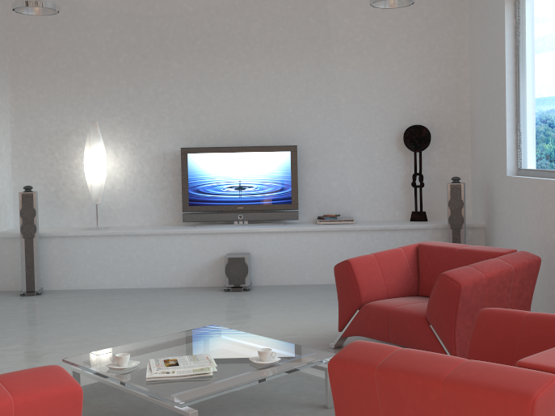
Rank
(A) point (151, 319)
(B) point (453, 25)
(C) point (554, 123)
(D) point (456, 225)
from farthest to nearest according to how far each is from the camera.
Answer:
(B) point (453, 25), (D) point (456, 225), (A) point (151, 319), (C) point (554, 123)

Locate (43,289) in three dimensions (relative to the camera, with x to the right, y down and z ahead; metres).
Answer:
(-2.56, 0.89, 7.97)

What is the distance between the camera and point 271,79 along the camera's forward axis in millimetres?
8518

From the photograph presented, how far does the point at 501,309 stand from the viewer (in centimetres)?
335

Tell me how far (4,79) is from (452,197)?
5345 millimetres

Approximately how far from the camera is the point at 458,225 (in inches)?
300

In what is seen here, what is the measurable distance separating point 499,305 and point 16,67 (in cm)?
644

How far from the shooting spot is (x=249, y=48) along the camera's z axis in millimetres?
8495

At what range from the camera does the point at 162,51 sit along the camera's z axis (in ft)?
28.0

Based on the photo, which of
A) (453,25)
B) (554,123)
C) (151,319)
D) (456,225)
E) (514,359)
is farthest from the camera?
(453,25)

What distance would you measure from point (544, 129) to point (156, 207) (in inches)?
180

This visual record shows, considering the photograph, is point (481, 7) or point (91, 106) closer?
point (481, 7)

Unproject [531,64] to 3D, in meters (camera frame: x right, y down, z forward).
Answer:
(2.37, -1.34, 6.57)

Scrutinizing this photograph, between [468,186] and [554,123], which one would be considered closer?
[554,123]

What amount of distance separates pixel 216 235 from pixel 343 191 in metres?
1.64

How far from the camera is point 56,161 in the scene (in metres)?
8.66

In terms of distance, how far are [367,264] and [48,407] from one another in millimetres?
3064

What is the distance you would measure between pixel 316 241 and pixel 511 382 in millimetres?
5820

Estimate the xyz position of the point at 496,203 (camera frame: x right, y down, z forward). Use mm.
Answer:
(2294, -51, 7435)

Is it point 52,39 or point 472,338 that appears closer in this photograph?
point 472,338

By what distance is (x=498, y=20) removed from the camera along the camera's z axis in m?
7.16

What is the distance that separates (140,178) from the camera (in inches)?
341

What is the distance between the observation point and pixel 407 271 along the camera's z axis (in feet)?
17.8
